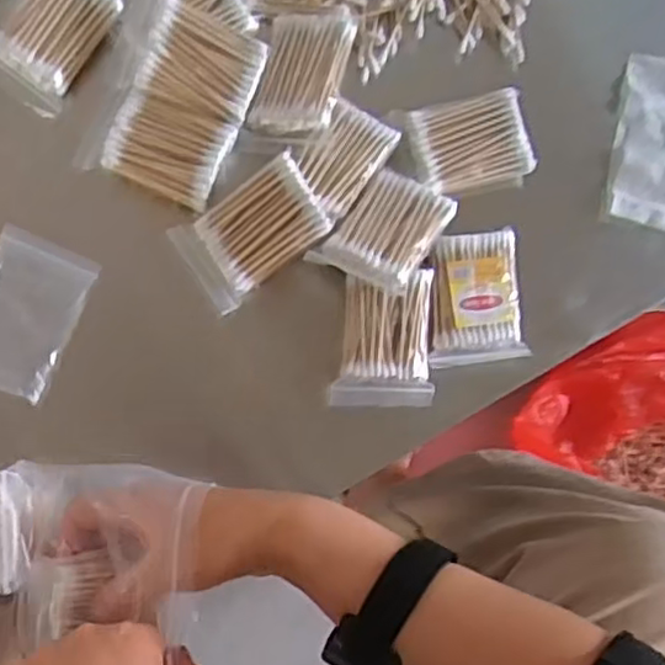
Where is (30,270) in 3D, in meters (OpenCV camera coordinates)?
(-0.195, -0.039, 0.510)

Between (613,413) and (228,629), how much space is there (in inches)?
20.11

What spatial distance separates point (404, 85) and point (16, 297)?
29.3 centimetres

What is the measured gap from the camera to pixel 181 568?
1.260 ft

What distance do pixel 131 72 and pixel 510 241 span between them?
0.869 ft

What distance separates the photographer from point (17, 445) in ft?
1.699

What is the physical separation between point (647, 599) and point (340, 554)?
0.196 meters

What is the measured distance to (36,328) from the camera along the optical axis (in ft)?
1.658

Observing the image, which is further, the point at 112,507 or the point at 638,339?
the point at 638,339

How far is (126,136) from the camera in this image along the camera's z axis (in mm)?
528

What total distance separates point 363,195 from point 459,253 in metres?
0.072

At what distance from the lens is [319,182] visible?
537 millimetres

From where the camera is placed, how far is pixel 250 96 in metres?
0.545

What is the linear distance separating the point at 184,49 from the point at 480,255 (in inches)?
8.96

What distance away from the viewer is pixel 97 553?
41.8cm

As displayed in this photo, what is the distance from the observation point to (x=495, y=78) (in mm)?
591

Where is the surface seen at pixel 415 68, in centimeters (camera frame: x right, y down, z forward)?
(5.2, -17.1, 58.4)

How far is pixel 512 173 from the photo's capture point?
56.7 centimetres

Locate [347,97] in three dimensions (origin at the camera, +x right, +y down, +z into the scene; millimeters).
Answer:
(7, -151, 571)
